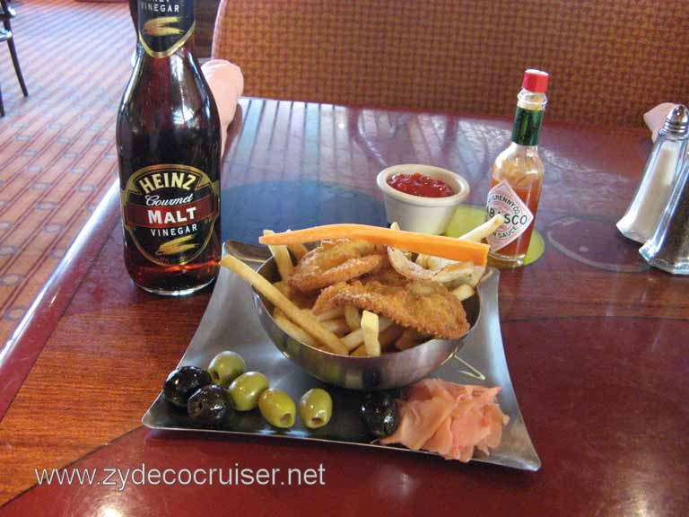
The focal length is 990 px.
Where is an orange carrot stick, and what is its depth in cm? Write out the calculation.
Pixel: (388, 239)
Edges: (260, 237), (488, 248)
Apparent size = √((488 - 260)² + (248 - 237)²) = 228 px
Physical size ≈ 13.3 cm
Depth = focal length · physical size / apparent size = 990 · 13.3 / 228 = 57.8 cm
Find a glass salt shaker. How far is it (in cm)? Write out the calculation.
Pixel: (657, 178)
Edges: (633, 239), (685, 106)
Apparent size = √((685 - 633)² + (239 - 106)²) = 143 px
Physical size ≈ 10.7 cm
Depth = focal length · physical size / apparent size = 990 · 10.7 / 143 = 74.1 cm
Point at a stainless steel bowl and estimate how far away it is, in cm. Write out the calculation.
Pixel: (361, 365)
Edges: (263, 328), (444, 362)
Apparent size = √((444 - 263)² + (362 - 328)²) = 184 px
Physical size ≈ 10.1 cm
Depth = focal length · physical size / apparent size = 990 · 10.1 / 184 = 54.3 cm
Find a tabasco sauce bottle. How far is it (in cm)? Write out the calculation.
Pixel: (518, 177)
Edges: (504, 267), (535, 71)
Apparent size = √((535 - 504)² + (267 - 71)²) = 198 px
Physical size ≈ 13.8 cm
Depth = focal length · physical size / apparent size = 990 · 13.8 / 198 = 69.0 cm
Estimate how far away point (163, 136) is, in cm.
61.0
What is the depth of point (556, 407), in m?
0.57
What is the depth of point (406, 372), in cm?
54.0
